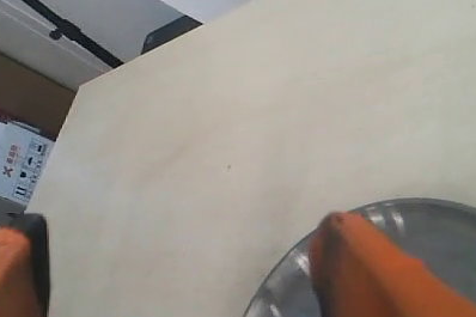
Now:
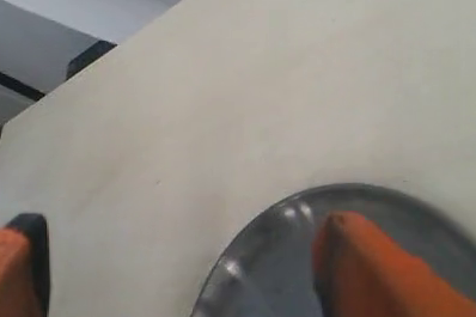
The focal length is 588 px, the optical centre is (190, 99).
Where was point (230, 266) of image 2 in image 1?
[300, 259]
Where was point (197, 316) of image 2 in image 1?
[258, 303]
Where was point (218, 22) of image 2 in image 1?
[318, 10]
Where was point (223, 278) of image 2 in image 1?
[291, 269]
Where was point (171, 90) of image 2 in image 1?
[257, 74]
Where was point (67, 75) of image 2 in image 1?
[145, 48]
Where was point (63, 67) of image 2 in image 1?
[142, 39]
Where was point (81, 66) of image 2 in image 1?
[162, 41]
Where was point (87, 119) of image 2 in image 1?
[164, 91]
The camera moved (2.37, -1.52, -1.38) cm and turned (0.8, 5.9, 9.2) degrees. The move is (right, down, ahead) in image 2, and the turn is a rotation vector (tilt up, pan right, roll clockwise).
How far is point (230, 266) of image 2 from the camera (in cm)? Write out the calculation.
Match in image 1: (300, 259)
Lens distortion: small
Without the rotation = (300, 259) rotated by (-0.8, -5.9, -9.2) degrees = (263, 251)
Shift in x = 263 − 230 = 33 px
Pixels from centre = 263 − 190 = 73 px
Depth = (focal length × move right − pixels from centre × move ahead) ÷ shift = (588 × 2.37 − 73 × (-1.38)) ÷ 33 = (1393.56 − (-100.74)) ÷ 33 = 1494.3 ÷ 33 = 45.3 cm
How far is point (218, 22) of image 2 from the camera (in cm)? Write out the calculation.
Match in image 1: (318, 10)
Lens distortion: small
Without the rotation = (318, 10) rotated by (-0.8, -5.9, -9.2) degrees = (241, 6)
Shift in x = 241 − 218 = 23 px
Pixels from centre = 241 − 190 = 51 px
Depth = (focal length × move right − pixels from centre × move ahead) ÷ shift = (588 × 2.37 − 51 × (-1.38)) ÷ 23 = (1393.56 − (-70.38)) ÷ 23 = 1463.94 ÷ 23 = 63.6 cm
